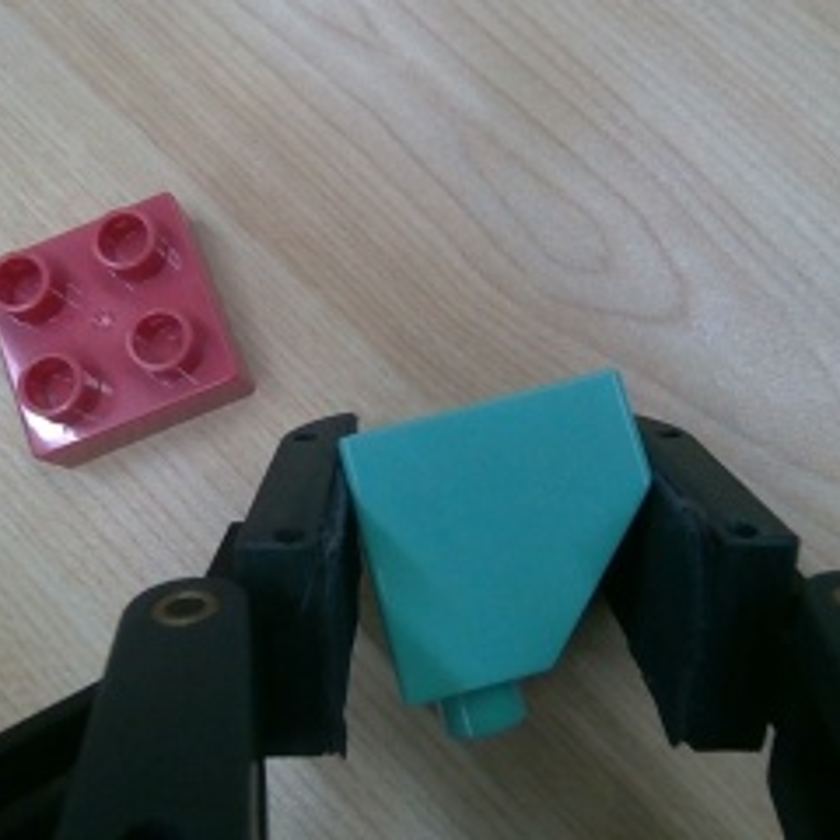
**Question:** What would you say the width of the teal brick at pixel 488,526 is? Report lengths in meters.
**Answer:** 0.026

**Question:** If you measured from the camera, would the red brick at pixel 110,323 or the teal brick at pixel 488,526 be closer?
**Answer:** teal brick

